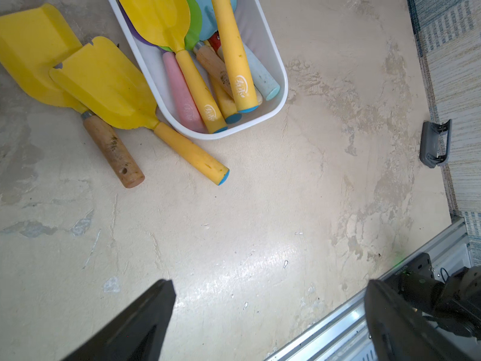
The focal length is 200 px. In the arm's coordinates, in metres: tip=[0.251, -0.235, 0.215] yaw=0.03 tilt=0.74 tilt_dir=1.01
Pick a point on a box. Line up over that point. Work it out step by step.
Box: at (281, 93)
Spot straight below the gripper: (204, 233)
Gap right in the picture ≈ 0.080 m
Gap up in the picture ≈ 0.170 m
Picture right, in the arm's axes = (cos(yaw), sin(yaw)) = (cos(0.03), sin(0.03)) = (1.000, 0.030)
Picture up, in the arm's axes = (-sin(yaw), cos(yaw)) = (-0.030, 1.000)
Move = gap right × picture right + gap up × picture up = 0.080 × (1.000, 0.030) + 0.170 × (-0.030, 1.000) = (0.075, 0.172) m
New position = tip + move = (0.251, -0.235) + (0.075, 0.172) = (0.326, -0.063) m
Length of the move = √(0.075² + 0.172²) = 0.188 m
Lined up already (within 0.02 m)? 0.188 ≥ 0.02, so no
